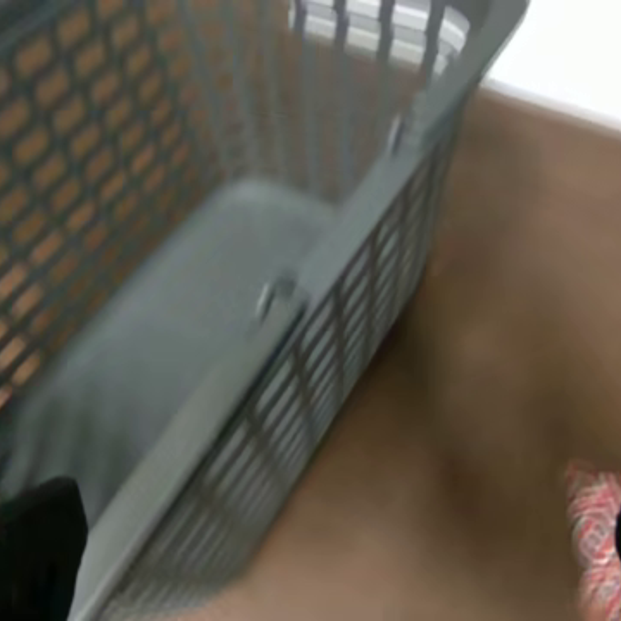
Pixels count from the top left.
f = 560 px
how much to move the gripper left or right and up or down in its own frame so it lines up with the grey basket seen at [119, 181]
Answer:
Shift 7.3 inches to the left and 1.3 inches down.
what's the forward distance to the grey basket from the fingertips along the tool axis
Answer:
It's 15.1 inches.
